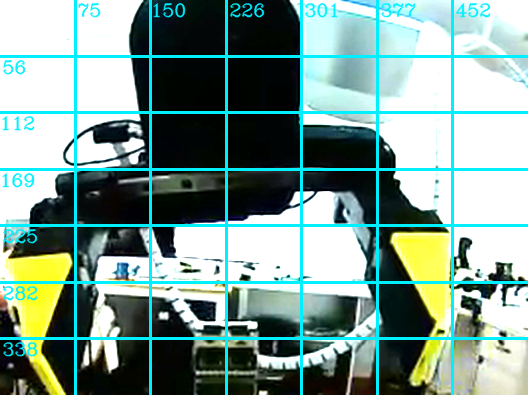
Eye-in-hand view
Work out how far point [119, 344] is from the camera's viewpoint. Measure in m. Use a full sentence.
In camera coordinates, point [119, 344] has a depth of 2.22 meters.
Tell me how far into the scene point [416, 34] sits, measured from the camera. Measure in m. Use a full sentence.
The depth of point [416, 34] is 0.29 meters.
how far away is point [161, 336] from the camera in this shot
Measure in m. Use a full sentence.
The picture puts point [161, 336] at a depth of 2.13 meters.
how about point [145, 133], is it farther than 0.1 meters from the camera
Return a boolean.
true
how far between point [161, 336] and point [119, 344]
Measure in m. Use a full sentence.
The segment joining point [161, 336] and point [119, 344] has a length of 0.31 meters.
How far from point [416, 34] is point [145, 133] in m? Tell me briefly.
Straight-line distance, point [145, 133] to point [416, 34]: 0.22 meters.
